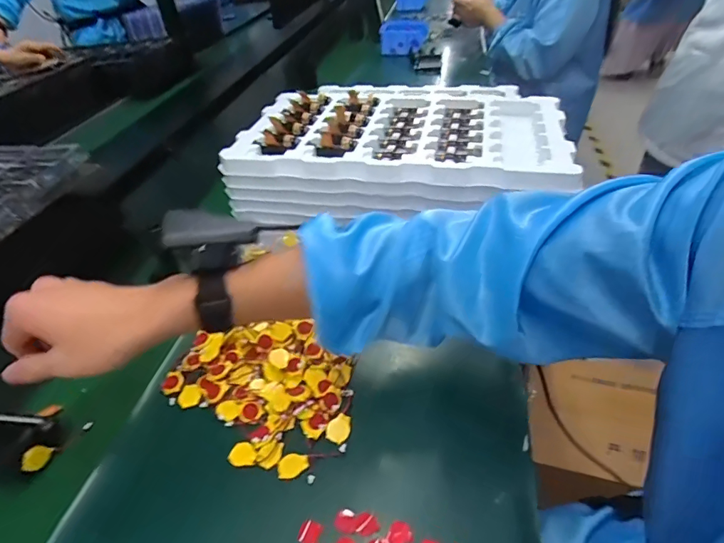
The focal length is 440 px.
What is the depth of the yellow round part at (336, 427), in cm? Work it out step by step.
Edge pixels: (340, 413), (340, 444)
Physical size ≈ 2.8 cm
Size in pixels = 444 - 413 = 31 px
Distance from the camera = focal length · physical size / size in pixels = 440 · 2.8 / 31 = 39.7 cm
